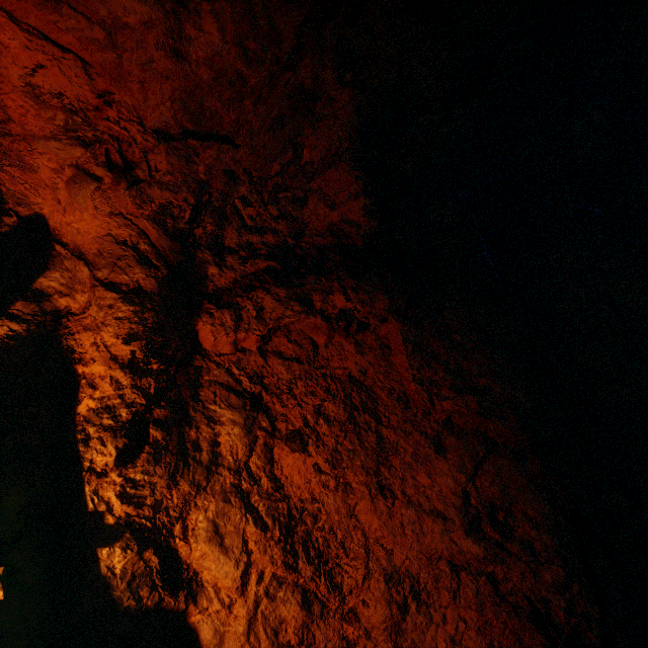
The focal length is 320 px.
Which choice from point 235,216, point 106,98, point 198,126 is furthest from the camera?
point 235,216

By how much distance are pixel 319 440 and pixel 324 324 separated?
37.4 inches

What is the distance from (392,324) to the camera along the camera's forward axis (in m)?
2.75

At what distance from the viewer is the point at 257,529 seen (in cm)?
241

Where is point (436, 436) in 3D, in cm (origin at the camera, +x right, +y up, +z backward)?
(85, -85, -244)

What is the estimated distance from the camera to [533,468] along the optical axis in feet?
7.33

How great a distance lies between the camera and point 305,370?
2.69m

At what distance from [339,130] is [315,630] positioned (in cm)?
369

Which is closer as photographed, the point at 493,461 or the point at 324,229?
the point at 493,461

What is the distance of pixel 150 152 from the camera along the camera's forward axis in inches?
95.3

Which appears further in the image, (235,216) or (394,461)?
(235,216)

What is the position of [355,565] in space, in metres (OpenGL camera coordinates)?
(0.22, -1.69, -2.27)

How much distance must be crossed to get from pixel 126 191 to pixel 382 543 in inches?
126

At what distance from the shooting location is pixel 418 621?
205cm

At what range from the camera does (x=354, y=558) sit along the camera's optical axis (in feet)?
7.52

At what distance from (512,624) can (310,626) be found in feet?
4.10

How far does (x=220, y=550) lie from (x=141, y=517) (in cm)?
61

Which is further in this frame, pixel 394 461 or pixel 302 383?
pixel 302 383

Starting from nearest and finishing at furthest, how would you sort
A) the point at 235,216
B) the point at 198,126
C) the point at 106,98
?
the point at 106,98 < the point at 198,126 < the point at 235,216

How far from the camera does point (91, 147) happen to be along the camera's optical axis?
2.20m

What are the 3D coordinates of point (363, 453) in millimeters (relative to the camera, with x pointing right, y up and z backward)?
(305, -984, -2471)

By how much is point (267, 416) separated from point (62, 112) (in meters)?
2.46

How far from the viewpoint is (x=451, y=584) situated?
2068mm
